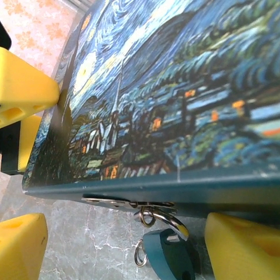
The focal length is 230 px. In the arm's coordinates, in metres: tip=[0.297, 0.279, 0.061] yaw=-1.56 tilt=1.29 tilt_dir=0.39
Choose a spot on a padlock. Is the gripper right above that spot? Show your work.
Padlock: at (169, 264)
Going straight down, the gripper lands at: (162, 232)
Offset right in the picture ≈ -0.001 m
Offset up in the picture ≈ -0.013 m
Picture right, in the arm's axes = (cos(yaw), sin(yaw)) = (cos(-1.56), sin(-1.56)) = (0.011, -1.000)
Picture up, in the arm's axes = (-sin(yaw), cos(yaw)) = (1.000, 0.011)
Move = offset right × picture right + offset up × picture up = -0.001 × (0.011, -1.000) + (-0.013) × (1.000, 0.011) = (-0.013, 0.001) m
Target = tip + move = (0.297, 0.279) + (-0.013, 0.001) = (0.284, 0.280) m
Distance to move = √((-0.013)² + 0.001²) = 0.013 m
Lined up (within 0.02 m)? 0.013 < 0.02, so yes
